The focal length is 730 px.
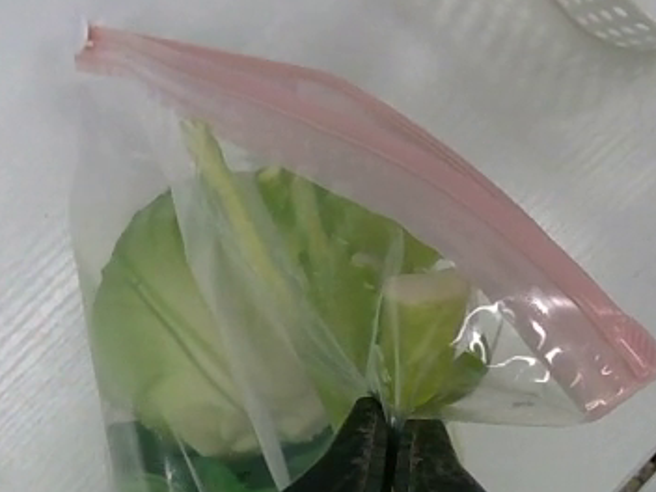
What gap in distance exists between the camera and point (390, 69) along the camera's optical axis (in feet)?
1.090

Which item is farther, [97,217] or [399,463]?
[97,217]

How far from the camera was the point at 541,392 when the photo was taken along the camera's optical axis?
0.118 metres

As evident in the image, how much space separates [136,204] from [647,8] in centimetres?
21.1

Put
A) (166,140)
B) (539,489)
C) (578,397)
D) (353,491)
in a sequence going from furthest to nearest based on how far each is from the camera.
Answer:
(539,489) → (166,140) → (578,397) → (353,491)

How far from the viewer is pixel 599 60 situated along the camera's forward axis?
1.131 ft

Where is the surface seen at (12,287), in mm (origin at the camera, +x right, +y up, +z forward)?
(-125, -18, 311)

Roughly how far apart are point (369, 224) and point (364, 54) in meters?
0.203

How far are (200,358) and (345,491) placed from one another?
140mm

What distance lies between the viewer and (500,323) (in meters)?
0.119

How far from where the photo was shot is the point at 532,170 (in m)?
0.340

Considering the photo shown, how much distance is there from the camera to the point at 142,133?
12.44 inches

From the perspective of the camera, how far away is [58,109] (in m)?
0.315

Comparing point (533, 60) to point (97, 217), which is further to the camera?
point (533, 60)

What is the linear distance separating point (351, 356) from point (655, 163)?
264mm

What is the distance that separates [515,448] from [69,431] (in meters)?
0.199

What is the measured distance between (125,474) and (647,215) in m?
0.267

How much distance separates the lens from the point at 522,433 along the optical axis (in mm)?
337

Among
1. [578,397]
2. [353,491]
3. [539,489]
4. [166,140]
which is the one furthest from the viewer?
[539,489]

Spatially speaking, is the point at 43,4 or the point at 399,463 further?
the point at 43,4

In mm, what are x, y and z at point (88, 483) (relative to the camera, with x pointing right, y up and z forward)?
(-100, -100, 311)

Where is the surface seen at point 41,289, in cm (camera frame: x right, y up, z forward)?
(-11.5, -1.9, 31.2)

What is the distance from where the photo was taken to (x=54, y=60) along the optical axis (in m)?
0.316
